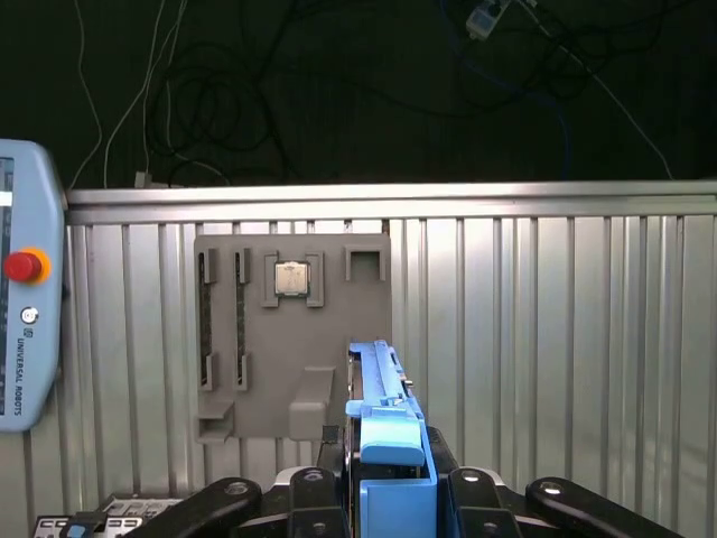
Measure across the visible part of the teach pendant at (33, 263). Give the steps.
True size ~ 28.6 cm
Endpoints: (33, 142), (33, 425)
Size in the image = 425 - 142 = 283 px
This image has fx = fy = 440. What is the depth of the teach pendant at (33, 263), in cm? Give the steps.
Distance = focal length * true size / size in the image = 440 * 28.6 / 283 = 44.5 cm
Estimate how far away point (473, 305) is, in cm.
47.9
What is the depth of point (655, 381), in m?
0.48
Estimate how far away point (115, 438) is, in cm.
48.5
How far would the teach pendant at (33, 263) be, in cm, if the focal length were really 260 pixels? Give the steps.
Distance = focal length * true size / size in the image = 260 * 28.6 / 283 = 26.3 cm
